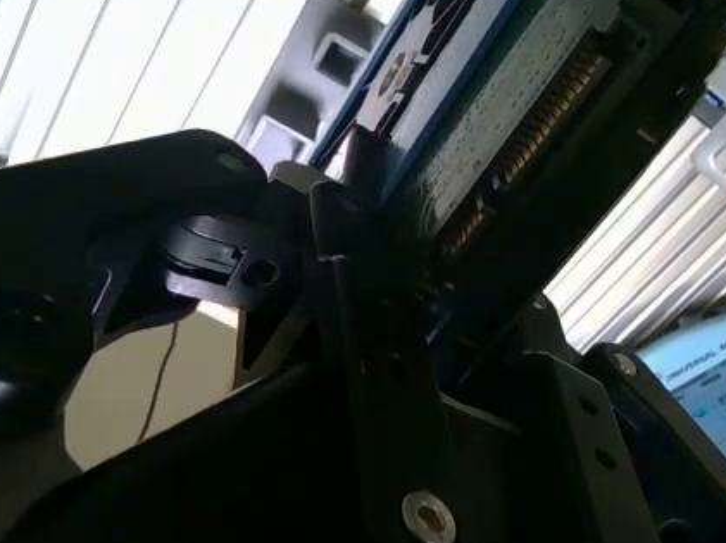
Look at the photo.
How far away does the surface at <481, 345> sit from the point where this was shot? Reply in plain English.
Somewhere near 109 millimetres.
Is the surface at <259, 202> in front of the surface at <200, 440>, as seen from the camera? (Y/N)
N.
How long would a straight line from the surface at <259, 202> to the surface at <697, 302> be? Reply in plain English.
Roughly 545 millimetres.
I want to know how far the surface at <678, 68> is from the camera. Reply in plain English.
The surface at <678, 68> sits about 88 millimetres away.
